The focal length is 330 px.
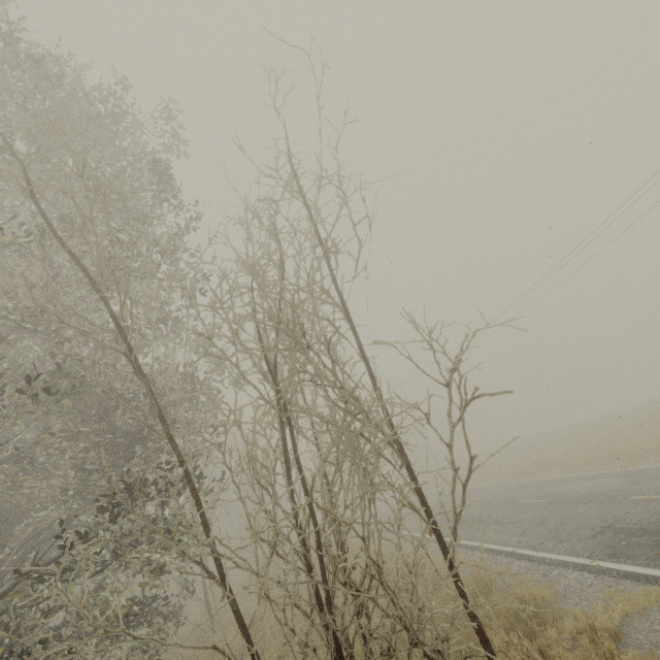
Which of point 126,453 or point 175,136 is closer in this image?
point 126,453

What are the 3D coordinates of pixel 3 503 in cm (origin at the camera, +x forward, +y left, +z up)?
(945, 935, -498)

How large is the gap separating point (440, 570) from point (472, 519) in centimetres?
657

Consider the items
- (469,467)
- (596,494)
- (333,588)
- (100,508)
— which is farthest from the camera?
(596,494)

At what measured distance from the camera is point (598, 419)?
31516 mm

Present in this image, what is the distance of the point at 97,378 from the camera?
17.1 ft

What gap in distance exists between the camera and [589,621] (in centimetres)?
560

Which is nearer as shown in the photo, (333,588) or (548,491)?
(333,588)

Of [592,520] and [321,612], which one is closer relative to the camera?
[321,612]

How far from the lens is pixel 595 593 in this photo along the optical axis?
676 cm

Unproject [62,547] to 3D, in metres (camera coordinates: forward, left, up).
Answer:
(5.81, 4.71, -3.82)

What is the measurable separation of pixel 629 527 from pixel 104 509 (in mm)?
12079

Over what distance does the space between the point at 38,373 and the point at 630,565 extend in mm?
11944

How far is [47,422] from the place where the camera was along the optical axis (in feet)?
29.7

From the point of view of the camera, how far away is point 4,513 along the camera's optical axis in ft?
33.2

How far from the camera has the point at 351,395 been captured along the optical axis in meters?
4.87

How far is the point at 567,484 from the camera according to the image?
14320 millimetres

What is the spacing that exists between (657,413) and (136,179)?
3091 cm

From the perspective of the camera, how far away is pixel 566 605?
6.74m

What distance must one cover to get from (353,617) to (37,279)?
8449 millimetres

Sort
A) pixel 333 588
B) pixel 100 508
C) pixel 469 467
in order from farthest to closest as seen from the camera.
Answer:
1. pixel 100 508
2. pixel 469 467
3. pixel 333 588

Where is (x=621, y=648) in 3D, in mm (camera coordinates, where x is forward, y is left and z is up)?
(5195, -4586, -5009)
